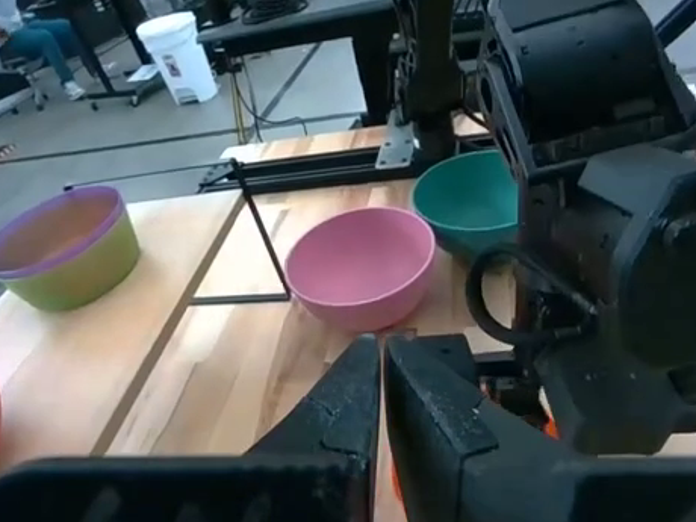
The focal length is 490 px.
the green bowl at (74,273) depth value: 365mm
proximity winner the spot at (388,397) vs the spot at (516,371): The spot at (388,397)
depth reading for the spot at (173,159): 3138mm
